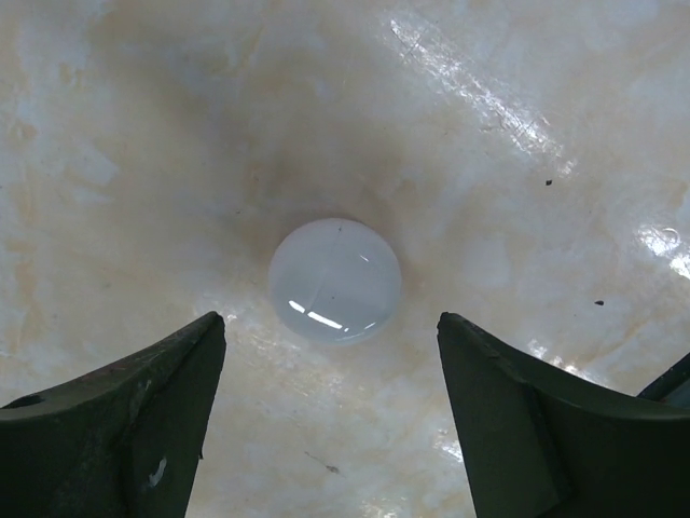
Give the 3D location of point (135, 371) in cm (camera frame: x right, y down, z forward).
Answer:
(-4.5, 2.3, 9.0)

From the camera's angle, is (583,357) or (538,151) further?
(583,357)

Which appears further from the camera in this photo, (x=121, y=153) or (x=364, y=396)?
(x=364, y=396)

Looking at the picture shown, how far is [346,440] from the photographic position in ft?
0.67

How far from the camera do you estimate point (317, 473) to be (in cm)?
21.3

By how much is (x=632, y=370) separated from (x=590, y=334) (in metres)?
0.03

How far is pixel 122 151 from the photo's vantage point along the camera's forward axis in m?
0.15

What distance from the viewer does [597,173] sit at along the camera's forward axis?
15.1cm

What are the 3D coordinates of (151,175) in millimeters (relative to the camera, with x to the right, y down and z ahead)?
(-71, -32, 155)

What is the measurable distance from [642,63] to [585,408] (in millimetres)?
127

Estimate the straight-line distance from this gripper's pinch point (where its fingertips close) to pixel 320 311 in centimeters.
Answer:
2.1

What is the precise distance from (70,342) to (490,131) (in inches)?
7.63

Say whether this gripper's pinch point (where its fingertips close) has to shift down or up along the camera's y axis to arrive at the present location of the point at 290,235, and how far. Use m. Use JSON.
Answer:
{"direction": "up", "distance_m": 0.030}

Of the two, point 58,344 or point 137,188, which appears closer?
point 137,188

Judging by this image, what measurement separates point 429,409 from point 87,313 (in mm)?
157

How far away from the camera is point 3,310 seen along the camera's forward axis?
179mm

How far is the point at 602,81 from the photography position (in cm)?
13.9

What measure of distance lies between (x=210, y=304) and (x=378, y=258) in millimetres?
73

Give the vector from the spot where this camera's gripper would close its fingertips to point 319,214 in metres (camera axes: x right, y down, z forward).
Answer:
(-0.006, -0.038, 0.010)

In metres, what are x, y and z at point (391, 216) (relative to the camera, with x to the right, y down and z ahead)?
(0.018, -0.017, 0.159)

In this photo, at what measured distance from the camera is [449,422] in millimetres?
198

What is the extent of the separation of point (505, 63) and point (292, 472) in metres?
0.20

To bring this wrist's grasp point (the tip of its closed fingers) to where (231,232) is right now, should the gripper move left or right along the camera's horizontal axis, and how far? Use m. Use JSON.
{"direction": "left", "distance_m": 0.040}

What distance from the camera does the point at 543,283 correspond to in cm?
16.8

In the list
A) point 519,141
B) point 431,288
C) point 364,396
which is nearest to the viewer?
point 519,141

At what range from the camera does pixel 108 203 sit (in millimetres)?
160

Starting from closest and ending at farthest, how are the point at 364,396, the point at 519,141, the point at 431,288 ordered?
the point at 519,141 < the point at 431,288 < the point at 364,396
